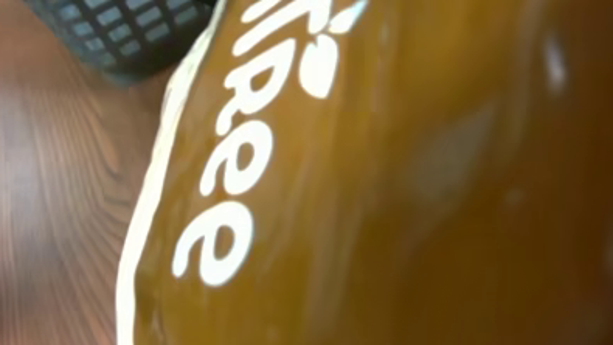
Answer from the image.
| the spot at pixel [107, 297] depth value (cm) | 41 |
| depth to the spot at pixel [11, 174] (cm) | 53 |
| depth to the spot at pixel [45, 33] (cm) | 68 |
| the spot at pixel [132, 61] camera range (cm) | 54 |
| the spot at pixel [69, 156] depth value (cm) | 52 |
